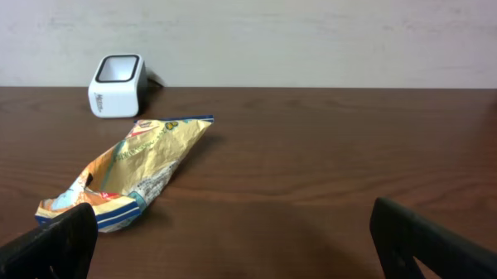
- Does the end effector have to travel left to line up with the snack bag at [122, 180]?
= yep
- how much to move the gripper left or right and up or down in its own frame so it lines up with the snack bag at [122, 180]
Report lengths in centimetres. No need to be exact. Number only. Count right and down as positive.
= (-13, 12)
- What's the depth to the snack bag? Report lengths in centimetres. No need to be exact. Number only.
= 32
